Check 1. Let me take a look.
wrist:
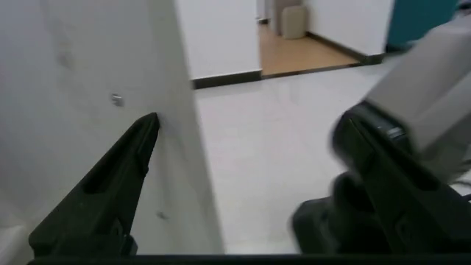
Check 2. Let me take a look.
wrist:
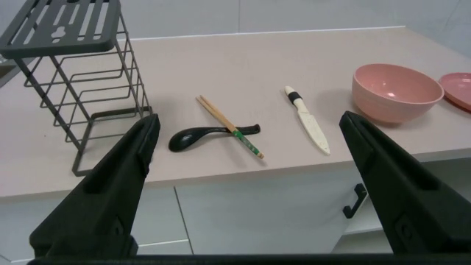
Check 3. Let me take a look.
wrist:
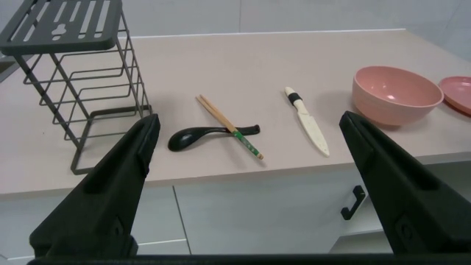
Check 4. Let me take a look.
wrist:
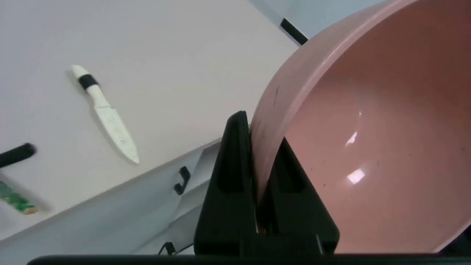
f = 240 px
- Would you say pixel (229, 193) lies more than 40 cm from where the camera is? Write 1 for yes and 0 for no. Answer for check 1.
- 1
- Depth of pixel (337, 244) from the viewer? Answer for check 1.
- Pixel (337, 244) sits about 24.7 cm away.
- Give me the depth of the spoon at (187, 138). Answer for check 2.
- The camera is 40.6 cm from the spoon at (187, 138).
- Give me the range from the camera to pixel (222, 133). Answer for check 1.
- Its depth is about 124.5 cm.
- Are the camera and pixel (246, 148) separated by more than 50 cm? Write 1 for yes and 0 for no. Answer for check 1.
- 1
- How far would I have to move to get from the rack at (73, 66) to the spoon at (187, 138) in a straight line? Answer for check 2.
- It comes to 46.7 cm.
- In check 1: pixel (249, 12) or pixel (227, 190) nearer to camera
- Pixel (227, 190), it seems.
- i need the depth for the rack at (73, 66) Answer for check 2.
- Approximately 64.4 cm.
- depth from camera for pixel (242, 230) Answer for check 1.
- Maybe 78.8 cm.
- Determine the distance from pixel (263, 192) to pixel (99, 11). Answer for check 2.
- roughly 37.2 cm
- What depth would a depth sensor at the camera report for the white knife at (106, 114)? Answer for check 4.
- About 36.9 cm.
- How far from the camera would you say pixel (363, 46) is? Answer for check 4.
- The depth is 12.2 cm.
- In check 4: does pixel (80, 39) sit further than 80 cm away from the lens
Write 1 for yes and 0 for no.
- 0
